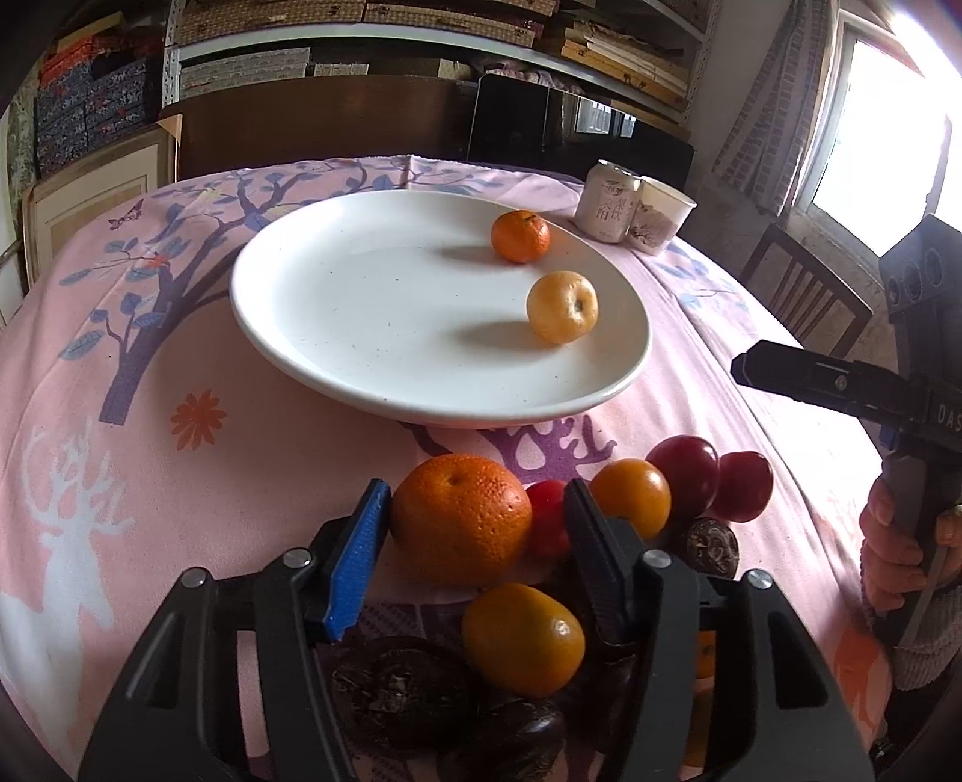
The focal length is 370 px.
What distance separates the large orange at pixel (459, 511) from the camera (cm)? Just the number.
10.2
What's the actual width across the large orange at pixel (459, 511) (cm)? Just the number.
4.3
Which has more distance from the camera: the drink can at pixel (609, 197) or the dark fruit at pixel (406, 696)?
drink can
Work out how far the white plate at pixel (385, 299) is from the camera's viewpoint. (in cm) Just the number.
21.3
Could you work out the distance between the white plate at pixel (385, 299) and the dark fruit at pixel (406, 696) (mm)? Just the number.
200
